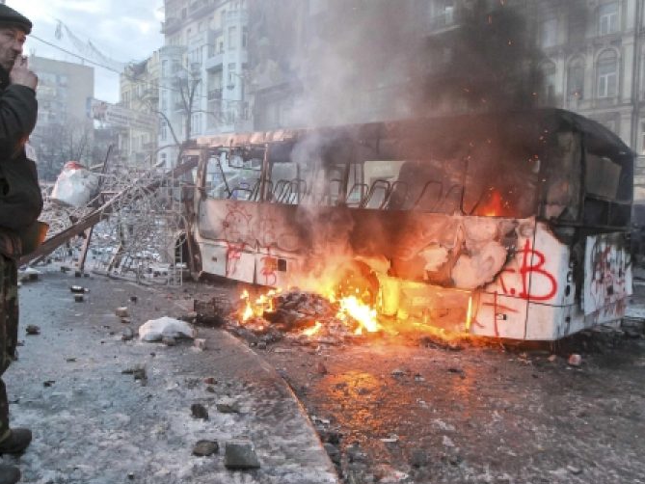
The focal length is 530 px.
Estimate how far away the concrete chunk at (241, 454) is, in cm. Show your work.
Edges: (223, 458), (258, 459)
Physical span ≈ 18.0 cm
Span in pixels = √((258 − 223)² + (459 − 458)²) = 35 px
Depth = focal length × physical span / span in pixels = 530 × 18.0 / 35 = 272.6 cm
